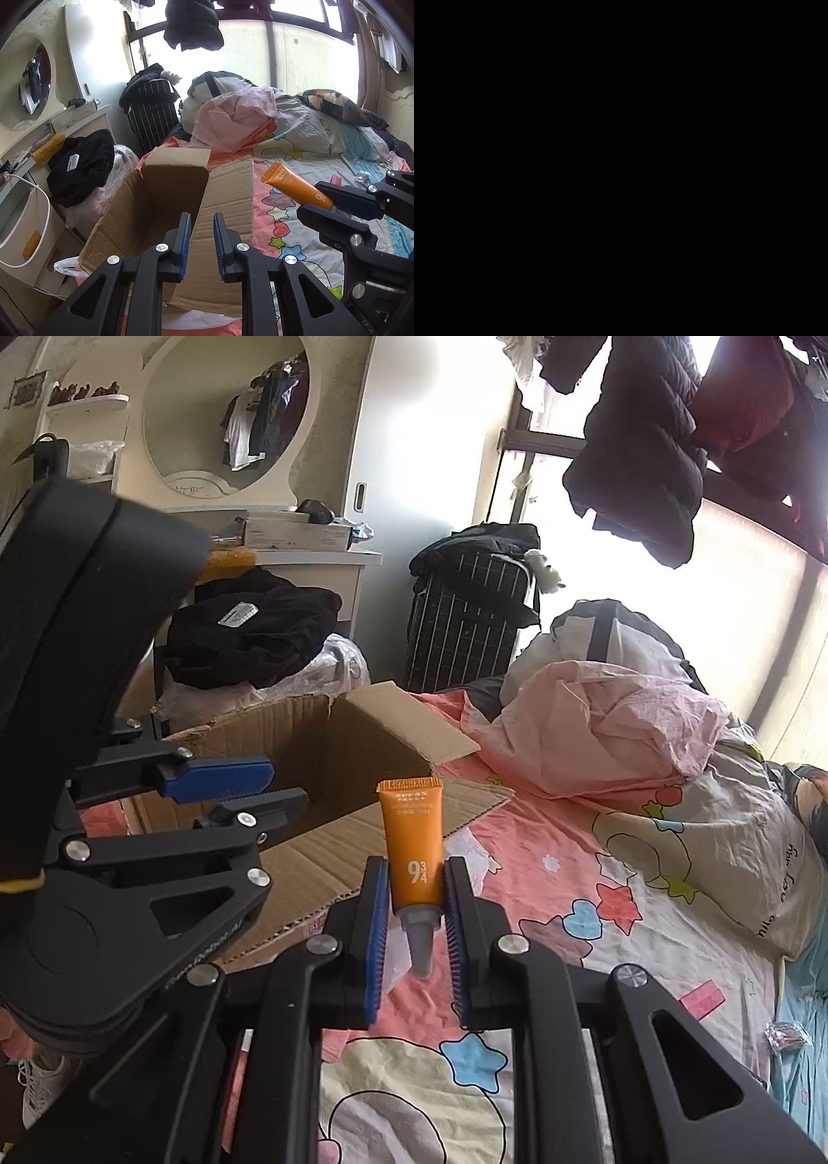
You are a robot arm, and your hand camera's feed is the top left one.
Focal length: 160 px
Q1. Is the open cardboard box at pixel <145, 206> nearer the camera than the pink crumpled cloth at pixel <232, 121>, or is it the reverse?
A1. The open cardboard box is nearer the lens.

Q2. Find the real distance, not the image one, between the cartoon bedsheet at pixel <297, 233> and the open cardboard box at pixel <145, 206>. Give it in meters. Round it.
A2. I'd say 0.38 m.

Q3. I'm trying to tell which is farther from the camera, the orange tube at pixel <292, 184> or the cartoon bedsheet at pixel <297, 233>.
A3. That's the cartoon bedsheet.

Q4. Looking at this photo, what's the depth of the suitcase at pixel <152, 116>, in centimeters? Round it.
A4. About 88 cm.

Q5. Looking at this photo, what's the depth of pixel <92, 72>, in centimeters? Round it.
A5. I'd estimate 68 cm.

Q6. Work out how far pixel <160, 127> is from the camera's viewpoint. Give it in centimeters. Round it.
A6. I'd say 93 cm.

